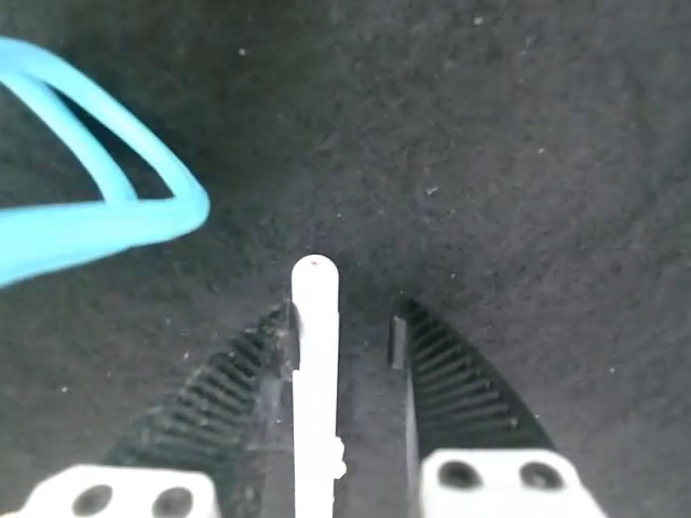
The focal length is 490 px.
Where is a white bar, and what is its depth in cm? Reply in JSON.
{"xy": [317, 447], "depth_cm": 14.3}
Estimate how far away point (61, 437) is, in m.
0.150
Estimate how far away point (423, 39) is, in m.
0.099
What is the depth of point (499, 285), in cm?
12.4
